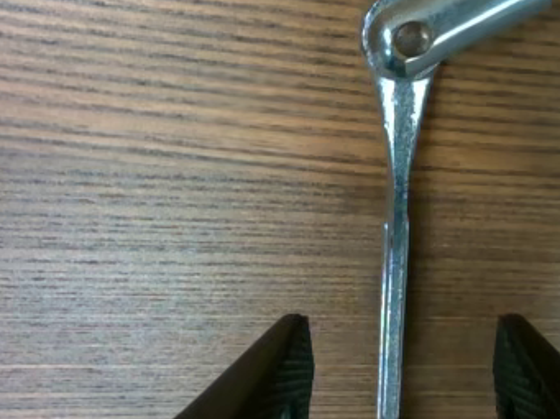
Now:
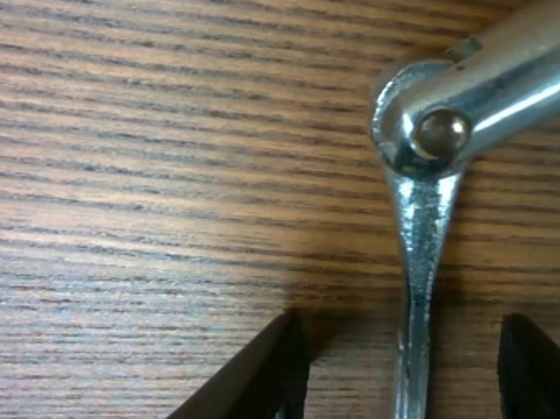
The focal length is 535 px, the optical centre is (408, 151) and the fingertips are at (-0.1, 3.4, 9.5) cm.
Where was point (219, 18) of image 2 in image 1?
out of view
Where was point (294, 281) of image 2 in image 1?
[301, 180]
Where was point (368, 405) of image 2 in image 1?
[361, 290]
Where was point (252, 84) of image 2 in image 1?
[269, 15]
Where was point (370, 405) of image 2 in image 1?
[363, 290]
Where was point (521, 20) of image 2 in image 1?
out of view
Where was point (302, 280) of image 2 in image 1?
[307, 178]
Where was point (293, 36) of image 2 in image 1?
out of view
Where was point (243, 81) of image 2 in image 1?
[262, 12]
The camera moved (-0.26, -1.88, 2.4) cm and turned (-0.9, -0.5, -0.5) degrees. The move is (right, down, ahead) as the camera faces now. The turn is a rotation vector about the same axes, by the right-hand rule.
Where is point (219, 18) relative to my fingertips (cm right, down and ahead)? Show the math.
Match in image 1: out of view, so can't triangulate
Estimated depth ≈ 7.9 cm
Right of the camera = (x − centre x) × depth / focal length = (219 − 408) × 7.9 / 535 = -2.8 cm
Down from the camera = (y − centre y) × depth / focal length = (18 − 151) × 7.9 / 535 = -2.0 cm
Offset = (right, down, depth) − fingertips = (-2.8, -2.0, 7.9) − (-0.1, 3.4, 9.5) = (-2.7, -5.4, -1.6) cm
Would closing now pinch that exact spot? no
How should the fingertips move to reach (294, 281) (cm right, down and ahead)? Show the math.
Match in image 1: (301, 180)
Lens distortion: small
Corrected for the turn = (301, 180) rotated by (0.9, 0.5, 0.5) degrees = (306, 171)
Disparity in y = 171 − 281 = -110 px
Pixels from centre = 171 − 151 = 20 px
Depth = (focal length × move down − pixels from centre × move ahead) / disparity = (535 × (-1.88) − 20 × 2.4) / (-110) = (-1005.8 − 48) / (-110) = -1053.8 / (-110) = 9.6 cm
Right of the camera = (x − centre x) × depth / focal length = (294 − 408) × 9.6 / 535 = -2.0 cm
Down from the camera = (y − centre y) × depth / focal length = (281 − 151) × 9.6 / 535 = 2.3 cm
Offset = (right, down, depth) − fingertips = (-2.0, 2.3, 9.6) − (-0.1, 3.4, 9.5) = (-1.9, -1.1, 0.1) cm
Would closing now pinch that exact spot? maybe
